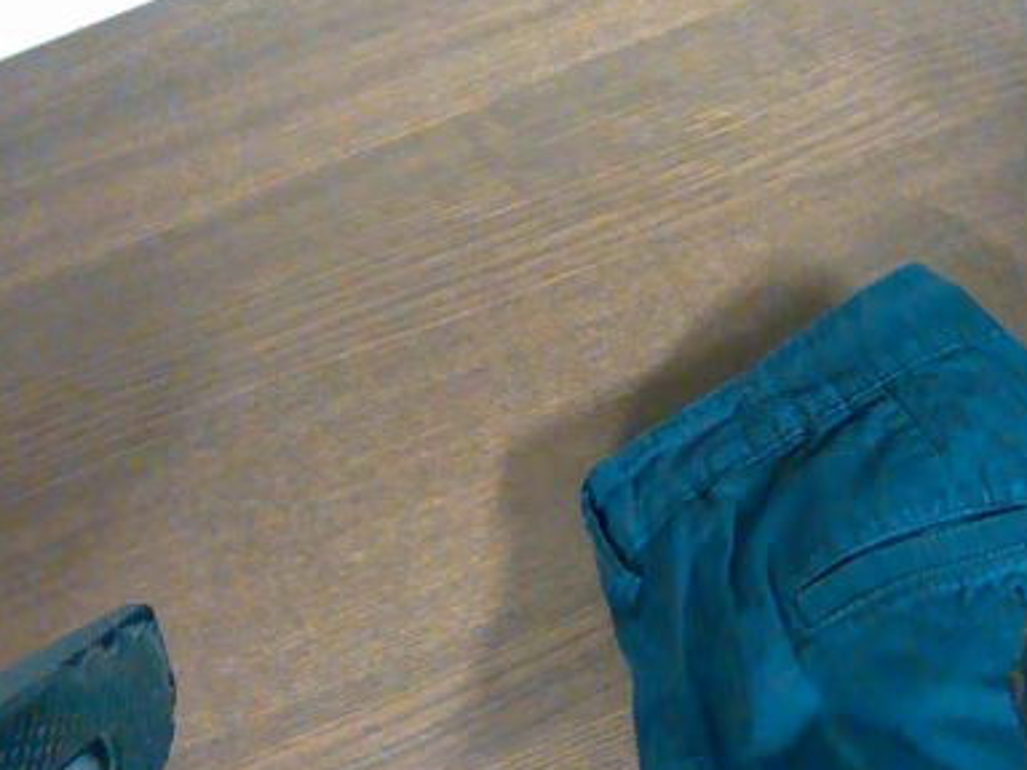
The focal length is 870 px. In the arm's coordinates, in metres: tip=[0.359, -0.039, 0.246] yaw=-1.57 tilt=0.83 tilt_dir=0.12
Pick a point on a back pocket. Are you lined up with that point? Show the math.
Back pocket: pixel (891, 557)
Going straight down, the gripper lands at: (676, 669)
Gap right in the image ≈ 0.076 m
Gap up in the image ≈ 0.037 m
Image right, in the arm's axes = (cos(yaw), sin(yaw)) = (cos(-1.57), sin(-1.57)) = (0.001, -1.000)
Image up, in the arm's axes = (-sin(yaw), cos(yaw)) = (1.000, 0.001)
Move = gap right × image right + gap up × image up = 0.076 × (0.001, -1.000) + 0.037 × (1.000, 0.001) = (0.037, -0.076) m
New position = tip + move = (0.359, -0.039) + (0.037, -0.076) = (0.396, -0.115) m
Length of the move = √(0.037² + (-0.076)²) = 0.085 m
Lined up (within 0.02 m)? 0.085 ≥ 0.02, so no
